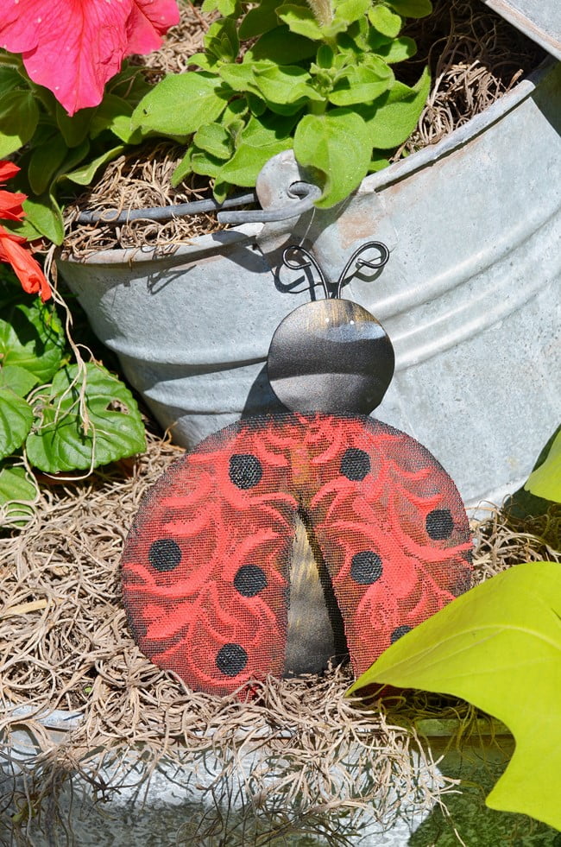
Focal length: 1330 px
(1) Which is closer: the green leaf at pixel (73, 429), the black ladybug head at pixel (330, 357)?
Solution: the black ladybug head
(2) How far is the ladybug garden ornament from where the picture was taken?
Solution: about 726 millimeters
(3) What distance is the red ladybug wing at pixel (213, 564) from the camera at?
Solution: about 720 millimeters
(4) I need to know: is point (301, 154) over 960 millimeters from the camera?
Solution: no
(5) Estimate the camera's range to point (111, 60).
Solution: about 712 millimeters
(6) How far off is point (274, 702) from whoever took this picture?
Solution: about 697 millimeters
(7) How far is point (29, 99) from where the picture was taken?
Solution: about 762 millimeters
